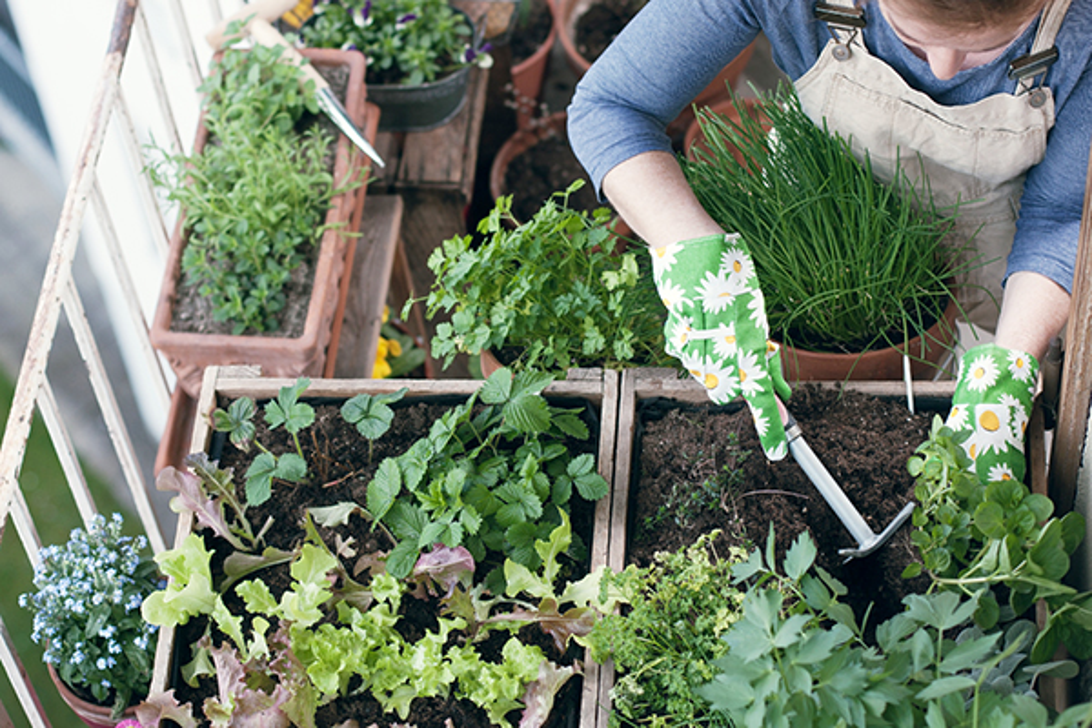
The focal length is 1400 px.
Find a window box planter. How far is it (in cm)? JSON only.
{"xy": [323, 268], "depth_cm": 160.8}
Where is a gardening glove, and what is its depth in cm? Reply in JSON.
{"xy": [723, 328], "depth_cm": 124.5}
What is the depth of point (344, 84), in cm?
179.9
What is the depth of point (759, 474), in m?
1.242
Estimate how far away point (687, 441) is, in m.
1.285
